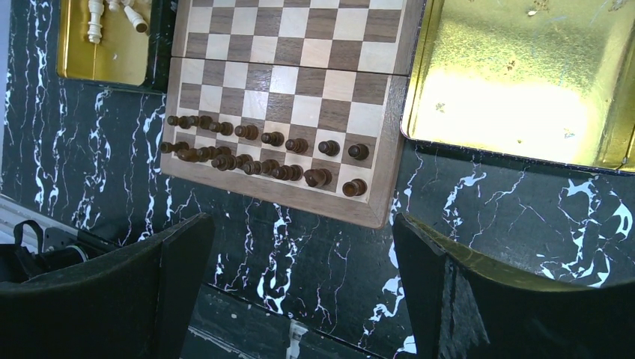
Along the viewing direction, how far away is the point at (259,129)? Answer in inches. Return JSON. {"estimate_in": 13.8}
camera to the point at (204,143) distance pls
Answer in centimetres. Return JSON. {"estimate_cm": 37.9}
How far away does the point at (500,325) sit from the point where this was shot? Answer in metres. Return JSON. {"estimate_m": 0.065}
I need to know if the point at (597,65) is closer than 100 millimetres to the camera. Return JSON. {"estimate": false}
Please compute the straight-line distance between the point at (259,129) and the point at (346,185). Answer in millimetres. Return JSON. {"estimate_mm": 123}
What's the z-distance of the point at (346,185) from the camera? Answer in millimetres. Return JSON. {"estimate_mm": 290}
